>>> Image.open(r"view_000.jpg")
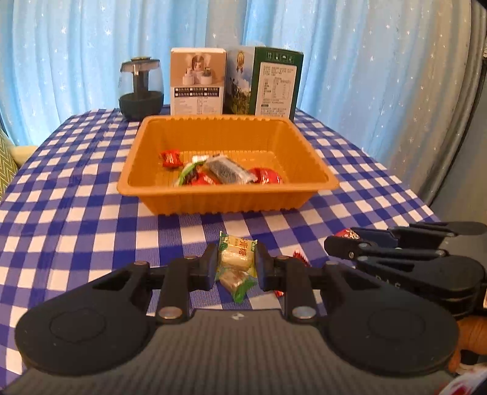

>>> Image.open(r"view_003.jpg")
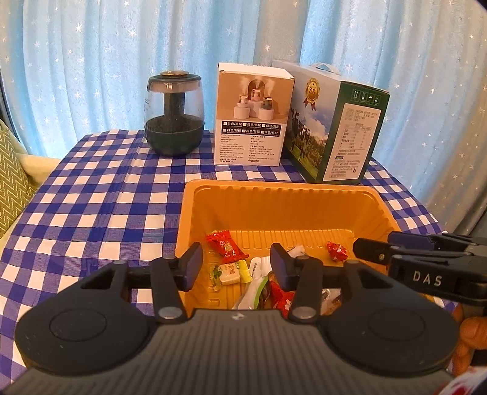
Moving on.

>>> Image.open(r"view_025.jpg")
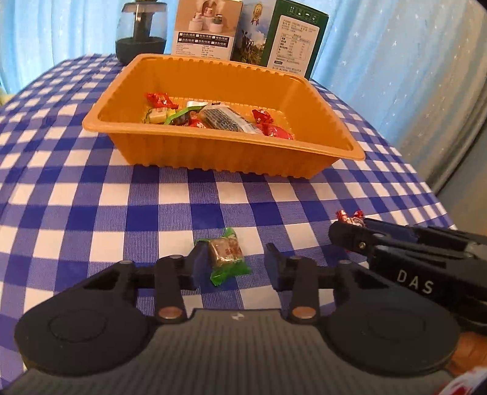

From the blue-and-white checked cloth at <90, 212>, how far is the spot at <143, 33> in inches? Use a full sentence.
Measured in 3D, the distance from the blue-and-white checked cloth at <90, 212> to the spot at <143, 33> is 18.4 in.
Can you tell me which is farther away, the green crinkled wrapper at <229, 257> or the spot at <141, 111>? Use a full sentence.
Of the green crinkled wrapper at <229, 257> and the spot at <141, 111>, the more distant from the viewpoint is the spot at <141, 111>.
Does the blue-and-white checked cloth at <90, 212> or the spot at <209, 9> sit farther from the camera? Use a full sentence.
Between the spot at <209, 9> and the blue-and-white checked cloth at <90, 212>, the one that lies farther from the camera is the spot at <209, 9>.
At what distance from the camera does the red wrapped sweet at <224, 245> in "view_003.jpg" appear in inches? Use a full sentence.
The red wrapped sweet at <224, 245> in "view_003.jpg" is at a depth of 10.3 in.
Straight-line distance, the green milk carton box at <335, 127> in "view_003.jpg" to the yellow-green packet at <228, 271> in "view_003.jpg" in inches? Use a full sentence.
The straight-line distance between the green milk carton box at <335, 127> in "view_003.jpg" and the yellow-green packet at <228, 271> in "view_003.jpg" is 10.7 in.
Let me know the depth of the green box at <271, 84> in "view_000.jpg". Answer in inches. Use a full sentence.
The camera is separated from the green box at <271, 84> in "view_000.jpg" by 18.2 in.
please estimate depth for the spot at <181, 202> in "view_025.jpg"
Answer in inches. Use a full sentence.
The depth of the spot at <181, 202> in "view_025.jpg" is 7.8 in.
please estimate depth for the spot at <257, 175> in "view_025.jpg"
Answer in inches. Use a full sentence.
In camera coordinates, the spot at <257, 175> in "view_025.jpg" has a depth of 9.7 in.
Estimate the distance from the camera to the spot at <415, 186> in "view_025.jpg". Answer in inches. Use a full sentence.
Relative to the camera, the spot at <415, 186> in "view_025.jpg" sits at a depth of 13.1 in.
